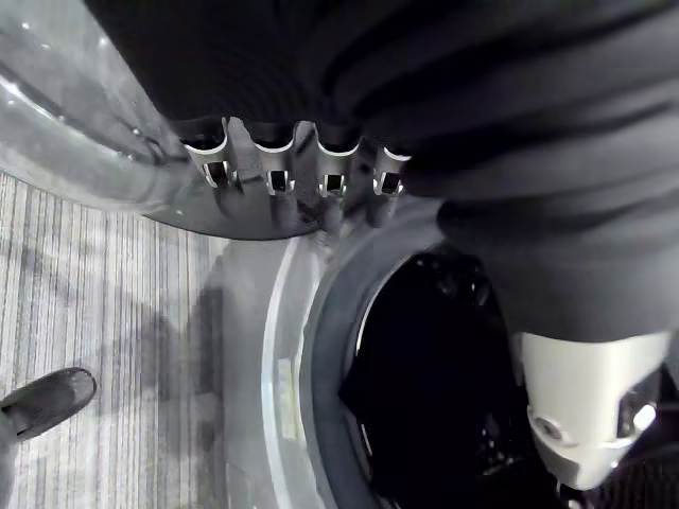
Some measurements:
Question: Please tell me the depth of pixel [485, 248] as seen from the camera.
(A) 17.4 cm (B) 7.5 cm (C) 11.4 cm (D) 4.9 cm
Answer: (B) 7.5 cm

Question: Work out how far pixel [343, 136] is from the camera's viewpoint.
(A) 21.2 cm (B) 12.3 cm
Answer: (B) 12.3 cm

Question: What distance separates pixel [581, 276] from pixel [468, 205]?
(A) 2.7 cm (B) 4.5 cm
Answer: (A) 2.7 cm

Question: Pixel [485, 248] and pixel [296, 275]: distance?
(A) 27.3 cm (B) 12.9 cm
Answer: (A) 27.3 cm

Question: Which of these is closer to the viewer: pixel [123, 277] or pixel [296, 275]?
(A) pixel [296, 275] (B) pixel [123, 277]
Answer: (A) pixel [296, 275]

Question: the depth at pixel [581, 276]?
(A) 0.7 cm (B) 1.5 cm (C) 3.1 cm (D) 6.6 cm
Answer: (D) 6.6 cm

